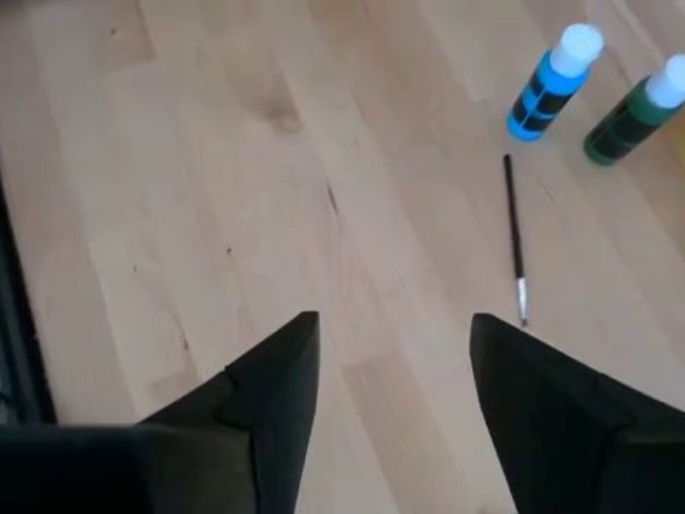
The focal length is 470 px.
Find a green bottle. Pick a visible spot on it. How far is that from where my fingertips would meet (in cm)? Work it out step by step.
Where the fingertips would meet: pixel (402, 334), depth ≈ 10.9 cm
Green bottle: pixel (660, 94), depth ≈ 30.6 cm
Forward = object depth − fingertip depth = 30.6 − 10.9 = 19.7 cm
Right of the fingertips ≈ 19.0 cm
Down from the fingertips ≈ -12.4 cm
Distance = √(forward² + right² + down²) = √(19.7² + 19.0² + (-12.4)²) = 30.0 cm
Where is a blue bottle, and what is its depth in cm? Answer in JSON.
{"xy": [564, 69], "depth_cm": 31.0}
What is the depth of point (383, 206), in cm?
36.5
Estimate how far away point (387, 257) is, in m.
0.35
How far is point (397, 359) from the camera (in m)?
0.33
